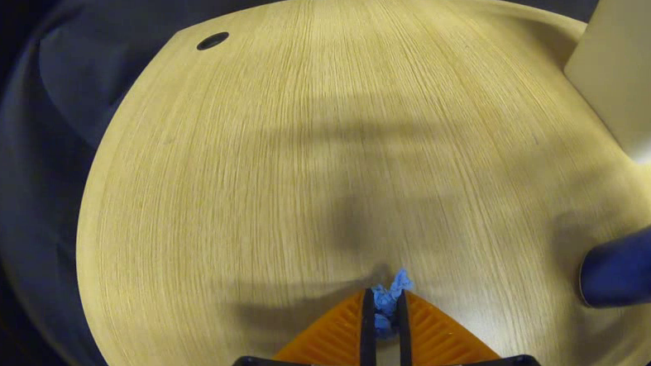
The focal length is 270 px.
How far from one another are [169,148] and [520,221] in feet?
1.063

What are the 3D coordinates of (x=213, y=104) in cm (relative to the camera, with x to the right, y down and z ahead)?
(-12.5, -9.3, 25.6)

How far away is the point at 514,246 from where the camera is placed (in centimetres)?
14.4

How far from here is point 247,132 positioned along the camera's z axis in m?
0.227

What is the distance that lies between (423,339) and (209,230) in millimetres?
169

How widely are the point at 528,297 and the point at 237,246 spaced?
0.210 m

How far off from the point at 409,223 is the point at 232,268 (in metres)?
0.129

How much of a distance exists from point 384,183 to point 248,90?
0.594ft

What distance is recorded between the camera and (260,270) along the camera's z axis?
0.170 meters

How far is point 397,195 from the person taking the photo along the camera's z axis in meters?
0.177

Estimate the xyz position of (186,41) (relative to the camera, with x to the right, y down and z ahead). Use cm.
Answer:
(-26.9, -27.8, 36.4)

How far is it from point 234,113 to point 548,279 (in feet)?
1.028

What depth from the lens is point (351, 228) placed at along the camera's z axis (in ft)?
0.566

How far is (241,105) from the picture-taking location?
9.70 inches

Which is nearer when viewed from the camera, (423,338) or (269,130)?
(423,338)

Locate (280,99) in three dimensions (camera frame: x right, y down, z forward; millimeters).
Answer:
(-46, -89, 240)

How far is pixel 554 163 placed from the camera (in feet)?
0.541

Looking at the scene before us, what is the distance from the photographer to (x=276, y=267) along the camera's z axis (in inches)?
6.65

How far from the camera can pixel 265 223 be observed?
0.184 m

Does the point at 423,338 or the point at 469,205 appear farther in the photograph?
the point at 469,205
